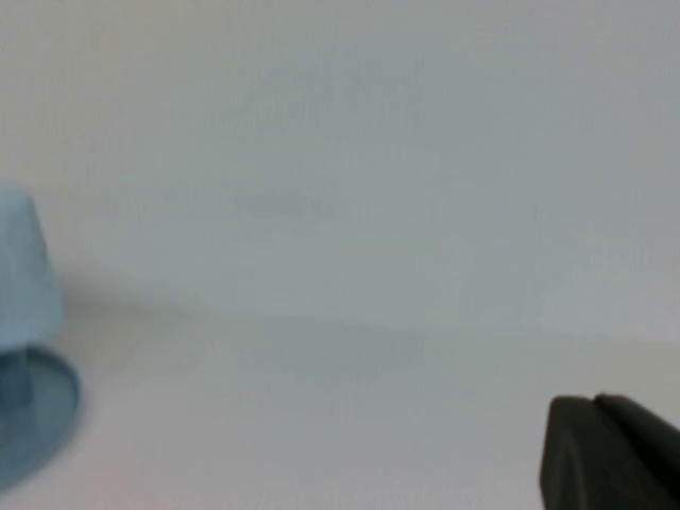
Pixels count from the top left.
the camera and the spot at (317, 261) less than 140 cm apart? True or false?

true

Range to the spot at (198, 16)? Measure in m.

0.534 m

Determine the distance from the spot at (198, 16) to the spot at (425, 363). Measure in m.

0.373 m

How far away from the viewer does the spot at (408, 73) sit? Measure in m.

0.544 m

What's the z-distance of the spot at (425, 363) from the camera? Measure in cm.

62.2 cm

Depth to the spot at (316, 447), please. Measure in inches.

20.2 in

